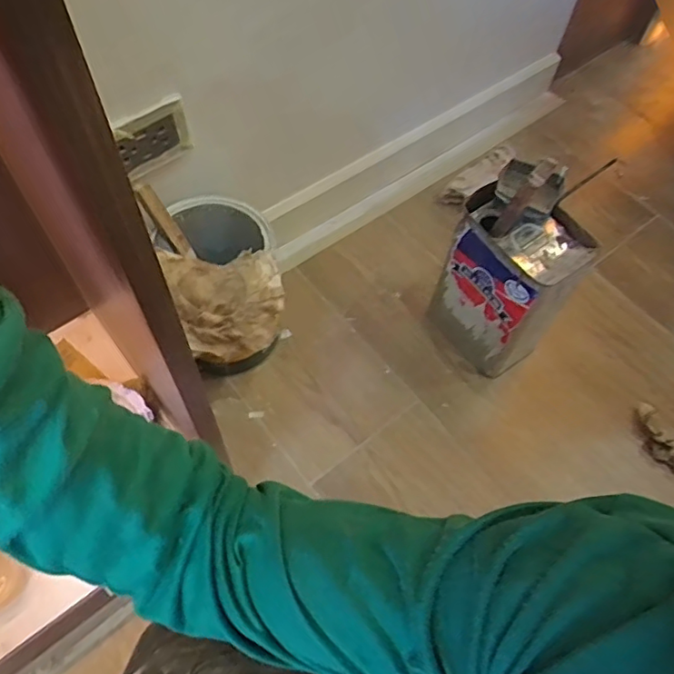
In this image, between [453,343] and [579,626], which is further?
[453,343]

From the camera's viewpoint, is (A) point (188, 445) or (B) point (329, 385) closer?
(A) point (188, 445)

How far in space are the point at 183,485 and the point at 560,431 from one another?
2.290 feet

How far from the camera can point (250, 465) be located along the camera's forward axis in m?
0.796

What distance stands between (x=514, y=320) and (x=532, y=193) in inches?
6.63

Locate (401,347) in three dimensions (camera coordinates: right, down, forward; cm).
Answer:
(10.3, 1.7, 91.6)

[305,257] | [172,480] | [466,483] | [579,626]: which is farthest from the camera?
[305,257]

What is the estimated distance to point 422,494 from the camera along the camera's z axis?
78.3cm

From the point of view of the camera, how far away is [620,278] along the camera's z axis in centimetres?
102.8

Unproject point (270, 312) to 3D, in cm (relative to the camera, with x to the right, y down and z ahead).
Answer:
(-8.2, -2.9, 70.4)

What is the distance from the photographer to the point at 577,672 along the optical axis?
205mm

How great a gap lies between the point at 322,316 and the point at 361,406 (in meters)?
0.158

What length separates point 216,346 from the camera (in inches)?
27.75

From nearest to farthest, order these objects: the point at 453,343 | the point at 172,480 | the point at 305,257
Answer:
1. the point at 172,480
2. the point at 453,343
3. the point at 305,257

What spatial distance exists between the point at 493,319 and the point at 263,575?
23.36 inches

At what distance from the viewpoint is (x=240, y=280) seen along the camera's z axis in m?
0.688

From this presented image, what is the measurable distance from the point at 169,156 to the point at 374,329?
0.407m

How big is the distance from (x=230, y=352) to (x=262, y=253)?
12.9cm

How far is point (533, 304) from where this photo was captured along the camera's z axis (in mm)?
723

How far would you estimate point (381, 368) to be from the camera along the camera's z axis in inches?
35.13

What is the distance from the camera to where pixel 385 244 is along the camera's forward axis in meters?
1.014

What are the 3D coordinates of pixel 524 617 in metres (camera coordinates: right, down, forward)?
(0.071, 0.106, 0.219)

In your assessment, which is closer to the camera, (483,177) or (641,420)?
(641,420)
